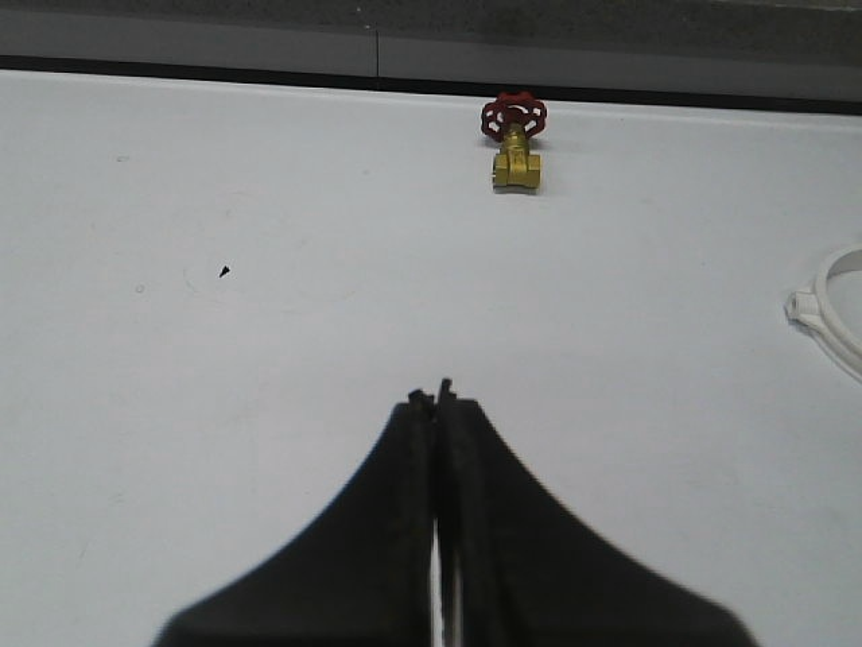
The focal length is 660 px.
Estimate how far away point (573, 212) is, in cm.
48.9
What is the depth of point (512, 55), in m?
0.56
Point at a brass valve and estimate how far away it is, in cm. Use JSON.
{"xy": [513, 117], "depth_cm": 51.5}
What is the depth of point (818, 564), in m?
0.32
